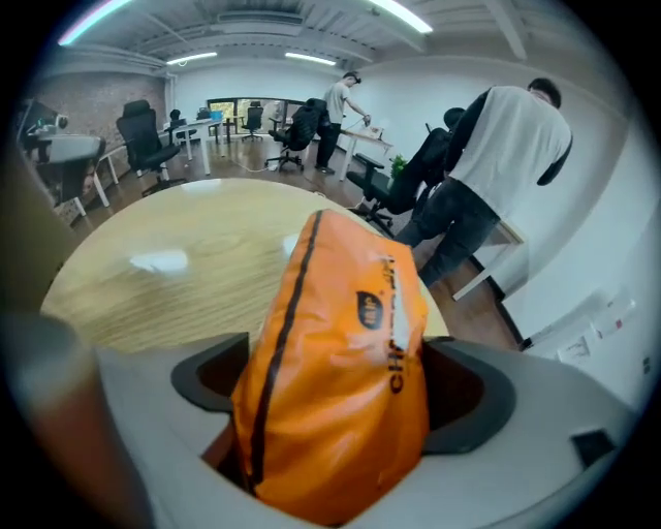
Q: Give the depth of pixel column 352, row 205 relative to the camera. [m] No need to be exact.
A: 1.82 meters
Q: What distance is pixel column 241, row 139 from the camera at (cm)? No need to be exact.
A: 340 centimeters
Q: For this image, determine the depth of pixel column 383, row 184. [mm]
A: 1176 millimeters
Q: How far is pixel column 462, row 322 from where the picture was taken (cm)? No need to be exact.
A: 103 centimeters
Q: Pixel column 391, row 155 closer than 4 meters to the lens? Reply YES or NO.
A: YES
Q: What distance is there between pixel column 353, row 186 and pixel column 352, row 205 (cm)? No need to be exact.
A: 64 centimeters
